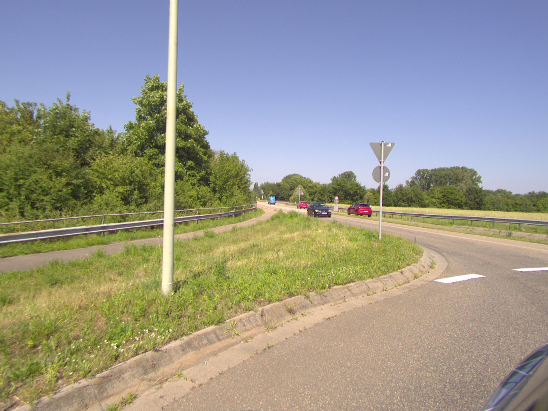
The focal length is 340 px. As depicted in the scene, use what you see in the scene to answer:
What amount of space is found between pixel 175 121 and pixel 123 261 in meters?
5.63

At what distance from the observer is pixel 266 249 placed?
33.4 ft

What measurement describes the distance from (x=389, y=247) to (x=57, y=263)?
29.1ft

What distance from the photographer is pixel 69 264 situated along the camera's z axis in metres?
8.45

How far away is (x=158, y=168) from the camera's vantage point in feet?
88.5

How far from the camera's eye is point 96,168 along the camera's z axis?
1753cm

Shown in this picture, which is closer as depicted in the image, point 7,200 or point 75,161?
point 7,200

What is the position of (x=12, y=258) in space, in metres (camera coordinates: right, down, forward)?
(-7.63, 1.48, 9.42)

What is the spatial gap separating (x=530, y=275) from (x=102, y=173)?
722 inches

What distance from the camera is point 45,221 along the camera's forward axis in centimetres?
1288

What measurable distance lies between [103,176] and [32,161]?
3.59m

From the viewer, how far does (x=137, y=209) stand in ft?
56.4

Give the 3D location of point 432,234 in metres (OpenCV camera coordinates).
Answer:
(7.95, 1.42, 17.74)

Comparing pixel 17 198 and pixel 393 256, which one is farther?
pixel 17 198

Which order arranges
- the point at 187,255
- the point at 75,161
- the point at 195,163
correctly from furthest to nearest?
the point at 195,163
the point at 75,161
the point at 187,255

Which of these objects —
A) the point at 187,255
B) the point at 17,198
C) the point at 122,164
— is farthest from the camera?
the point at 122,164

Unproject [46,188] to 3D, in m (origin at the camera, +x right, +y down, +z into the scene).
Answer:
(-9.49, -0.67, 13.56)

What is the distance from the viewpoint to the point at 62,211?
47.4 feet

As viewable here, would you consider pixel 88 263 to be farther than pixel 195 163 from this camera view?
No

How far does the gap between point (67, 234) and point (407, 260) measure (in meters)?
11.3

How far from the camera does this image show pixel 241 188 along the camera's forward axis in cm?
4215

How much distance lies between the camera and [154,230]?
16.6 m

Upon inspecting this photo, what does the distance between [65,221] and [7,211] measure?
8.03 ft
